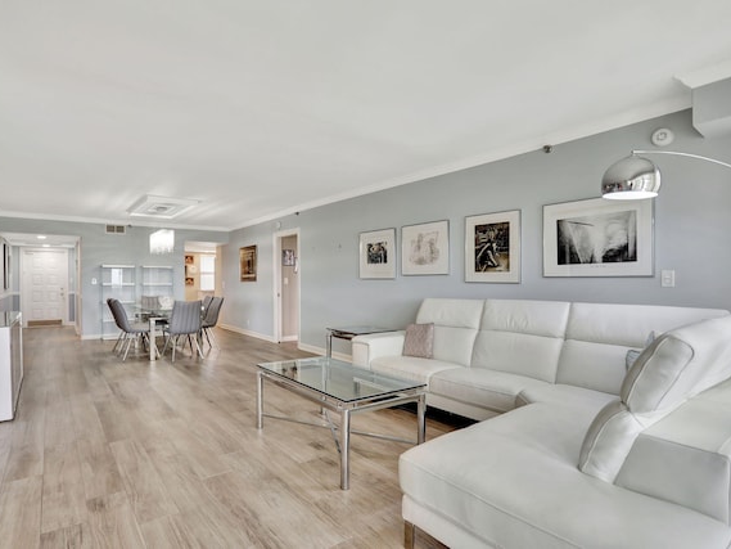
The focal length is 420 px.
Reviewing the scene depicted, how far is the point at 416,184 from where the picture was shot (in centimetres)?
476

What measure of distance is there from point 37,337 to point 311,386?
8.10m

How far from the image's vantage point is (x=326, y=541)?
6.07ft

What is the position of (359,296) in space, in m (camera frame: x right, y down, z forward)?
(-0.09, 0.29, 5.54)

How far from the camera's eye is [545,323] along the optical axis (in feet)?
10.8

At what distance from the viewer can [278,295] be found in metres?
7.49

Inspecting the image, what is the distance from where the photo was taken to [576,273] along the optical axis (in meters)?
3.40

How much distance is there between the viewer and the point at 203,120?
121 inches

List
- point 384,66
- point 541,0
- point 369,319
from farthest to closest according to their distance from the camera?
point 369,319 → point 384,66 → point 541,0

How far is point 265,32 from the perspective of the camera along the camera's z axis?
2024 mm

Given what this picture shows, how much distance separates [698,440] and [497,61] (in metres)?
1.99

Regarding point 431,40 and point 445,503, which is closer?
point 445,503

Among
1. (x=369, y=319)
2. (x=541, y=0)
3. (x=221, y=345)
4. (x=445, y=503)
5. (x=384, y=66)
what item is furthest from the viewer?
(x=221, y=345)

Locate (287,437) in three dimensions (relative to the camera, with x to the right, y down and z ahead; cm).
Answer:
(-57, 118, 303)

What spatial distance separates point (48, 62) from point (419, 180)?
3.41m

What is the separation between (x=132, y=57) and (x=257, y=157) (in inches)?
74.2

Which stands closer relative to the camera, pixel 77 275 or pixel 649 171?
pixel 649 171

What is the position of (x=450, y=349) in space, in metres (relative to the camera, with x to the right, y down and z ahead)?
(0.74, 0.65, 3.73)

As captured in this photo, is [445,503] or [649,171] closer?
[445,503]

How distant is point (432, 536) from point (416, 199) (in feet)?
11.7

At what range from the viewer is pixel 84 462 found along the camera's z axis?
8.53ft

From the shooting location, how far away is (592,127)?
328 centimetres

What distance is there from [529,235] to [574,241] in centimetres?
40
